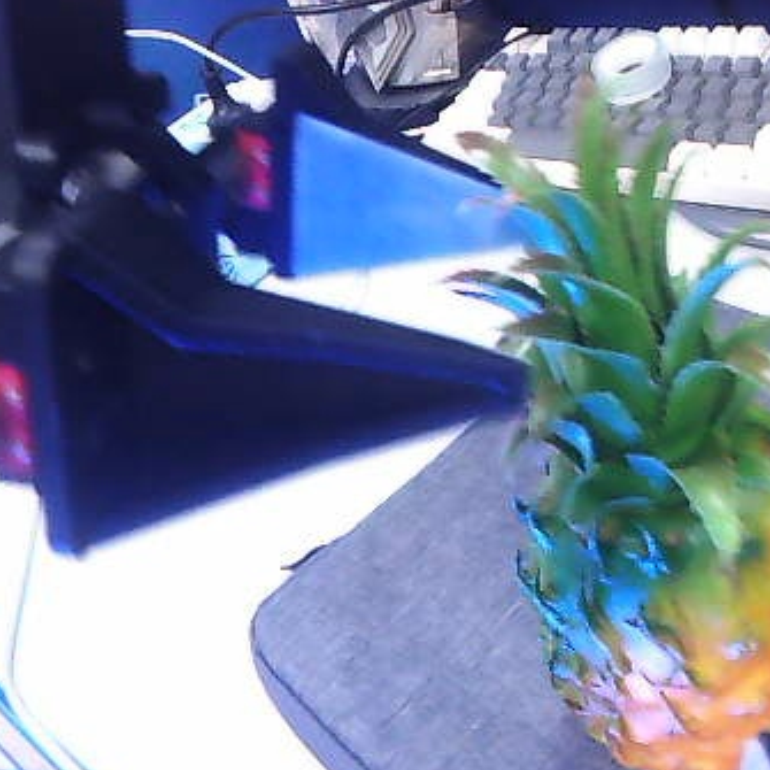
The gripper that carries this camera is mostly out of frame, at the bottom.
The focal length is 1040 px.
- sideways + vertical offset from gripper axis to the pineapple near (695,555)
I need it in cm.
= right by 7.0 and down by 10.1
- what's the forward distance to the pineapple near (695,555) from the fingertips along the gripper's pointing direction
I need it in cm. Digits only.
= 13.6
